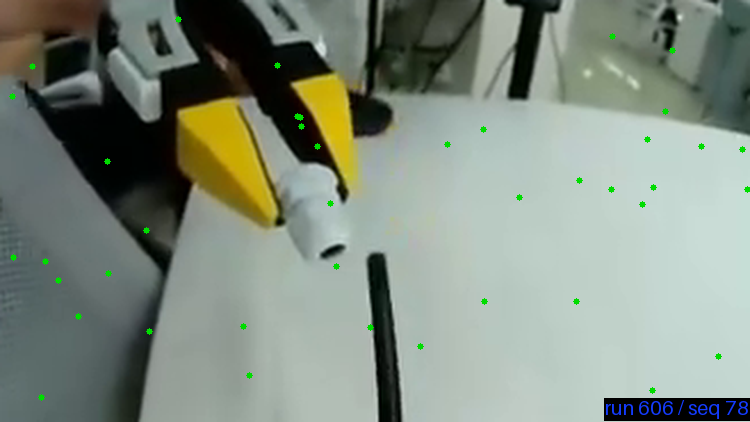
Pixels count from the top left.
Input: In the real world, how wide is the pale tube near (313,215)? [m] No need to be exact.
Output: Around 0.02 m
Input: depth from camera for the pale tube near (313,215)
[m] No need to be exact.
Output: Around 0.15 m
